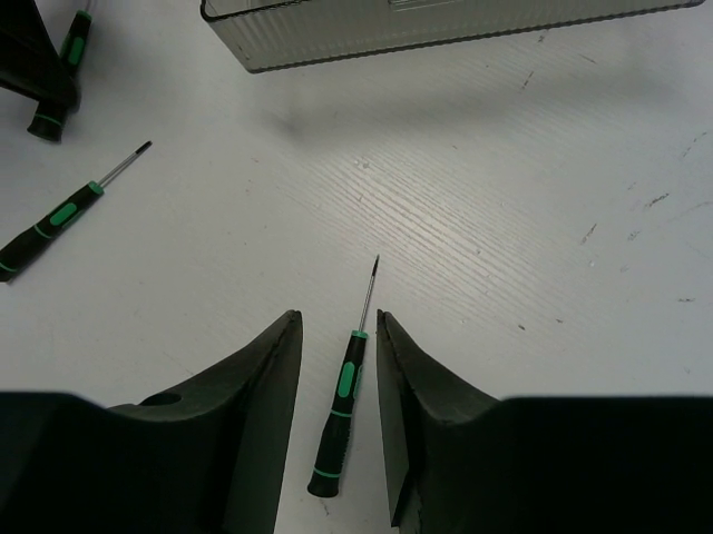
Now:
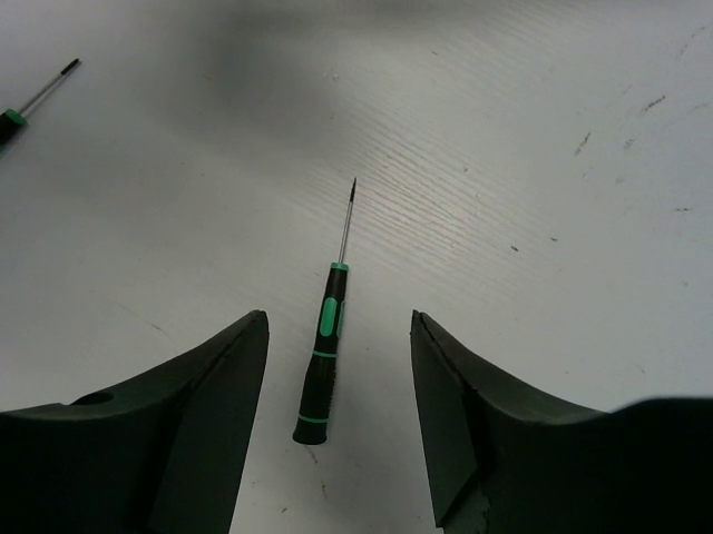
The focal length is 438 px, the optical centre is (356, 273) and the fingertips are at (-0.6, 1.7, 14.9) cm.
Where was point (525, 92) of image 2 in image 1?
[536, 185]
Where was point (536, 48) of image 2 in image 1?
[547, 145]
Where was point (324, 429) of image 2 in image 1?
[337, 484]
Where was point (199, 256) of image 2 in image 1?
[237, 315]
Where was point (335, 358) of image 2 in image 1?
[350, 418]
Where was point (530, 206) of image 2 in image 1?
[538, 288]
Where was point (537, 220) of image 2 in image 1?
[544, 302]
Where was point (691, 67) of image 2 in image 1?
[693, 168]
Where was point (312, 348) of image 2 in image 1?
[330, 407]
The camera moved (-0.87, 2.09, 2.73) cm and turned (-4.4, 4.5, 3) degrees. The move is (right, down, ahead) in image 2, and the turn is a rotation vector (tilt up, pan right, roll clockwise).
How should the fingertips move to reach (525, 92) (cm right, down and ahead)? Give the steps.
Match in image 1: (536, 185)
Lens distortion: small
Corrected for the turn = (536, 185) rotated by (4.4, -4.5, -3) degrees = (494, 144)
Parallax in y = 144 - 92 = 52 px
Pixels from centre = 144 - 273 = -129 px
Depth = (focal length × move down - pixels from centre × move ahead) / parallax = (438 × 2.09 - (-129) × 2.73) / 52 = (915.42 - (-352.17)) / 52 = 1267.59 / 52 = 24.4 cm
Right of the camera = (x - centre x) × depth / focal length = (525 - 356) × 24.4 / 438 = 9.4 cm
Down from the camera = (y - centre y) × depth / focal length = (92 - 273) × 24.4 / 438 = -10.1 cm
Offset = (right, down, depth) - fingertips = (9.4, -10.1, 24.4) - (-0.6, 1.7, 14.9) = (10.0, -11.8, 9.5) cm
Is that point where the fingertips would close? no
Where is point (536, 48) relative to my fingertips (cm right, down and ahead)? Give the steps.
Match in image 1: (547, 145)
Lens distortion: small
Corrected for the turn = (547, 145) rotated by (4.4, -4.5, -3) degrees = (504, 103)
Parallax in y = 103 - 48 = 55 px
Pixels from centre = 103 - 273 = -170 px
Depth = (focal length × move down - pixels from centre × move ahead) / parallax = (438 × 2.09 - (-170) × 2.73) / 55 = (915.42 - (-464.1)) / 55 = 1379.52 / 55 = 25.1 cm
Right of the camera ≈ 10.4 cm
Down from the camera ≈ -13.1 cm
Offset = (right, down, depth) - fingertips = (10.4, -13.1, 25.1) - (-0.6, 1.7, 14.9) = (11.0, -14.8, 10.2) cm
Is that point where the fingertips would close? no
